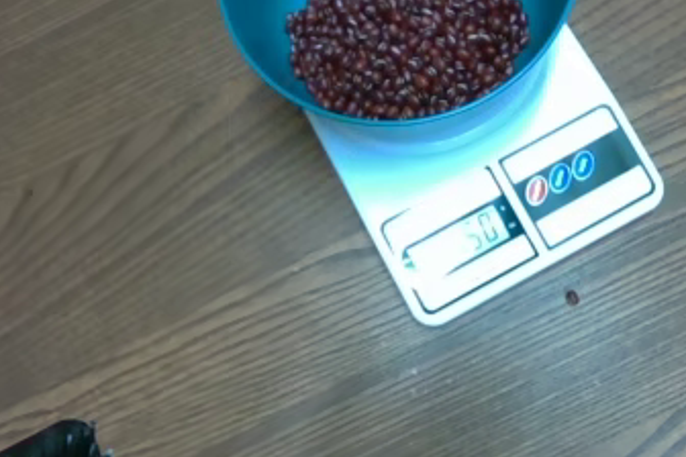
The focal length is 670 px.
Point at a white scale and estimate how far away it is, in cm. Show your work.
Location: (491, 196)
Edges: (366, 224), (610, 96)
Size in pixels = √((610 - 366)² + (224 - 96)²) = 276 px
True size ≈ 15.1 cm
Distance = focal length · true size / size in pixels = 670 · 15.1 / 276 = 36.7 cm
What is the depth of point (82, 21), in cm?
42.4
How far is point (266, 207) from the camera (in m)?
0.389
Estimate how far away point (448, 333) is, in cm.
36.6
